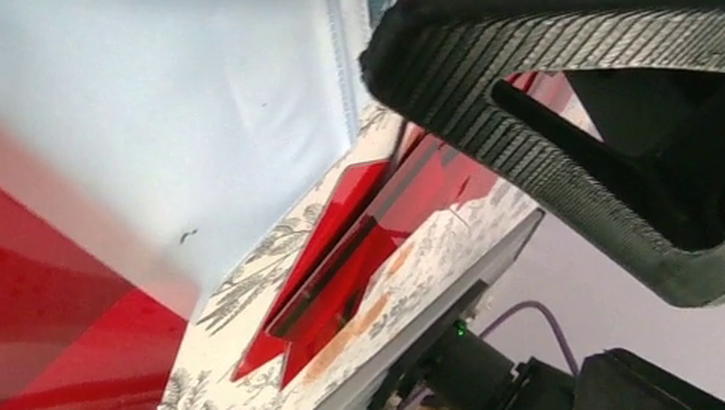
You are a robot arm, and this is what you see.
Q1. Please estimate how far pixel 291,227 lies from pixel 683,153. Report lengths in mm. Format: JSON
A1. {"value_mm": 100}

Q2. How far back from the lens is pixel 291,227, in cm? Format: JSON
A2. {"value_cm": 18.3}

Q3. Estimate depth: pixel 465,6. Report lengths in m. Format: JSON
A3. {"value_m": 0.076}

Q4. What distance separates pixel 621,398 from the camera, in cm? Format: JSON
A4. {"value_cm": 9.0}

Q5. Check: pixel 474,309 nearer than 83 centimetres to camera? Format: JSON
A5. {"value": true}

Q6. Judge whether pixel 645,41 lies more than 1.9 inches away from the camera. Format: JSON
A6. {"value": true}

